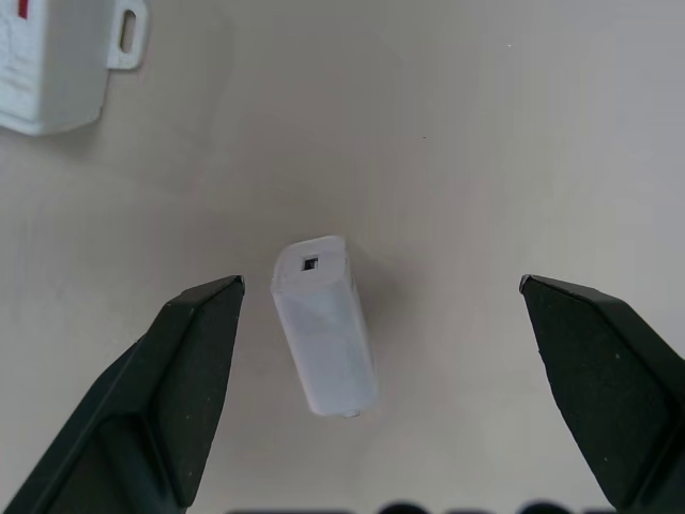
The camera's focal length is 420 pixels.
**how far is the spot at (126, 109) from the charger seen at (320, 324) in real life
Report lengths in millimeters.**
The distance is about 86 millimeters.

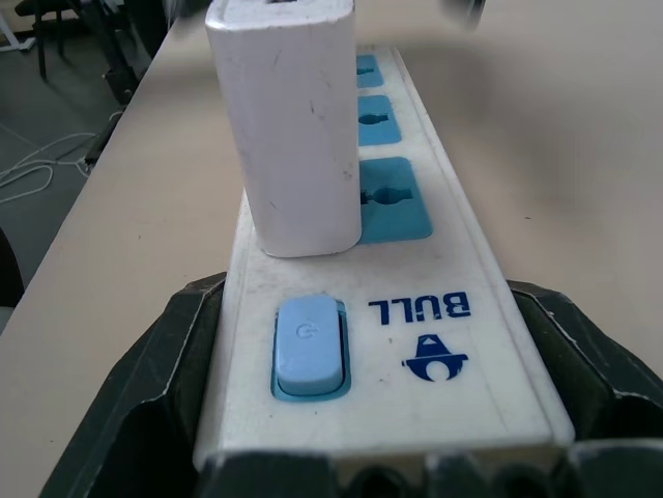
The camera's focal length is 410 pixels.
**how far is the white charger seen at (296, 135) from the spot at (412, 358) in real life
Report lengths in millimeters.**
The distance is about 42 millimeters.

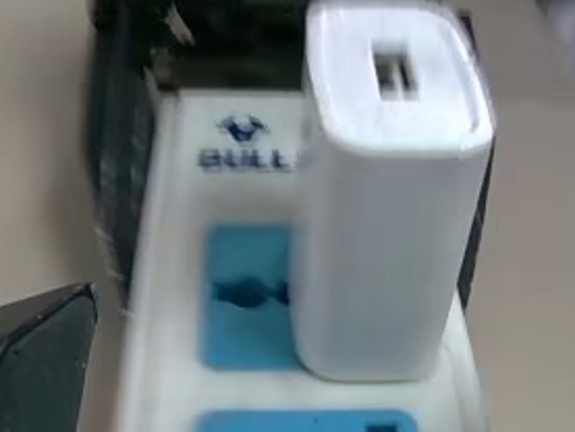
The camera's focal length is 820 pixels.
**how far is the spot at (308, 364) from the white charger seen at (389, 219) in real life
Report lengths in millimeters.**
The distance is about 29 millimeters.

